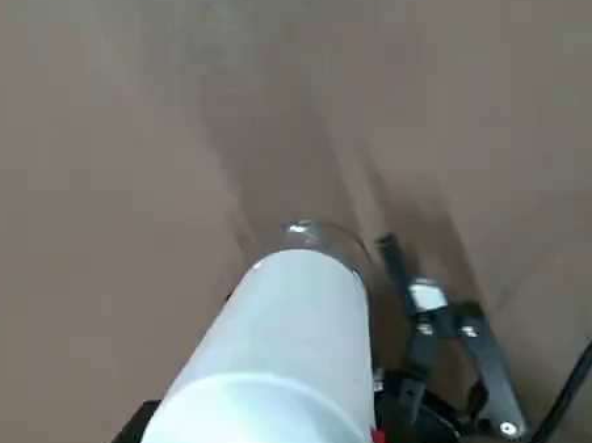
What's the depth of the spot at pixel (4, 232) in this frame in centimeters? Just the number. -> 30.8
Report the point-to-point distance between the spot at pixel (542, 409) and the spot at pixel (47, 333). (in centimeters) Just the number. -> 30.4
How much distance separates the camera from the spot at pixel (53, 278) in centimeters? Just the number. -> 31.0
